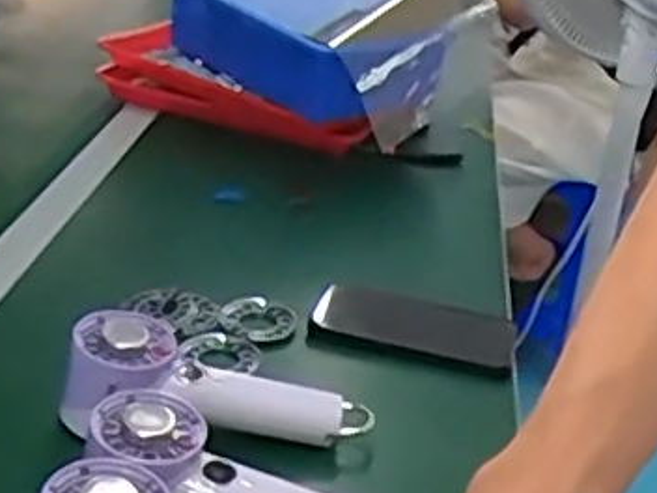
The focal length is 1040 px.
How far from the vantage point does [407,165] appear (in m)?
1.164

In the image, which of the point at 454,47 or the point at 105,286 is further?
the point at 454,47

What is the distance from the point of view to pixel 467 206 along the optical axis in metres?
1.210

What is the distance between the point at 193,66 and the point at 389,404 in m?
0.609

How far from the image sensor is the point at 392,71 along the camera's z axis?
1.127 metres

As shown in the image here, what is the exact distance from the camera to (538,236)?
6.970ft

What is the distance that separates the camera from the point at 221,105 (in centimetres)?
118.4

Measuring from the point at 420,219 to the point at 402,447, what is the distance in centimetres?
47.6

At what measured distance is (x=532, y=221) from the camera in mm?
2115

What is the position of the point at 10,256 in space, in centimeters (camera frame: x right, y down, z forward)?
(-26.2, 0.8, 88.3)

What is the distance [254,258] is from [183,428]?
39.7 cm

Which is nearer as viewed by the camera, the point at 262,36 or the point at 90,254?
the point at 90,254

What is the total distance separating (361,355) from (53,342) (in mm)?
233

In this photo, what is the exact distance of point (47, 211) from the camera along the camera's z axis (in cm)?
97.6

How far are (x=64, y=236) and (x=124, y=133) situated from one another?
0.883 ft

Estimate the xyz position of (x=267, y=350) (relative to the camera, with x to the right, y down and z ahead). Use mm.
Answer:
(-45, 78, 795)

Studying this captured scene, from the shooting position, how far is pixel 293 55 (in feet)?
3.812

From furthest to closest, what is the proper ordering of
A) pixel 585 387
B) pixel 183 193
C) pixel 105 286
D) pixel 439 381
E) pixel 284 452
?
1. pixel 183 193
2. pixel 105 286
3. pixel 439 381
4. pixel 284 452
5. pixel 585 387

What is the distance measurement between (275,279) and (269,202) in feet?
0.268

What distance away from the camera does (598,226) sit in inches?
56.55

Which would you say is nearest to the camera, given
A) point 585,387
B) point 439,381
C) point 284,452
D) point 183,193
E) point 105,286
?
point 585,387

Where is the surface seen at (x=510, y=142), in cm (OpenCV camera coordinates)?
(33.2, -18.9, 188.6)

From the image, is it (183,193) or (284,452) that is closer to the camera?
(284,452)
